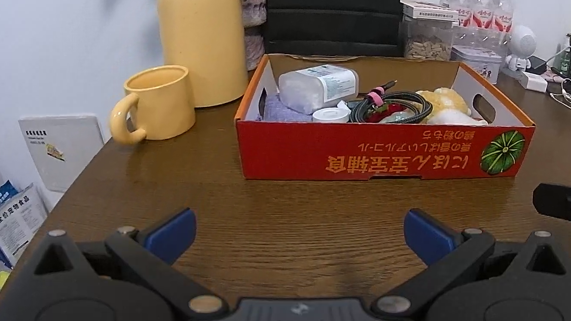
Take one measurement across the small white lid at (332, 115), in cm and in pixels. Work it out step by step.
Physical size ≈ 4.1 cm
Edges: (312, 115), (349, 115)
Size in pixels = 349 - 312 = 37 px
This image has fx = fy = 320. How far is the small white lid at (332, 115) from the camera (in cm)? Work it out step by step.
Distance from the camera = focal length · physical size / size in pixels = 320 · 4.1 / 37 = 35.5 cm
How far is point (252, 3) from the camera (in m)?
0.568
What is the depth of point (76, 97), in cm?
79.7
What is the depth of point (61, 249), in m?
0.070
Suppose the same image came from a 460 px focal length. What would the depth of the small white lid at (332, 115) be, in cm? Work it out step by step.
Distance from the camera = focal length · physical size / size in pixels = 460 · 4.1 / 37 = 51.0 cm
